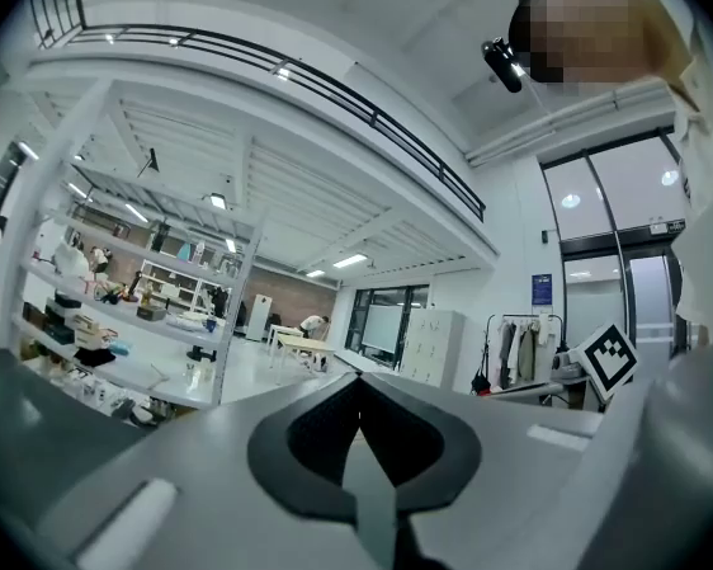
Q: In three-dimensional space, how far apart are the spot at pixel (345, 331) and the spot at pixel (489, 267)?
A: ~13.6ft
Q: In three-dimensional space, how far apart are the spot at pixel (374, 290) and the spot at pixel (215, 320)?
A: ~15.5ft
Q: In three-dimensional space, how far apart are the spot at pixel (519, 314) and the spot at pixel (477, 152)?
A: ~10.5ft
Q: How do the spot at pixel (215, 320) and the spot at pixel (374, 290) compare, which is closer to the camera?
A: the spot at pixel (215, 320)
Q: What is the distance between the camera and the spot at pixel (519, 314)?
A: ~7.5ft
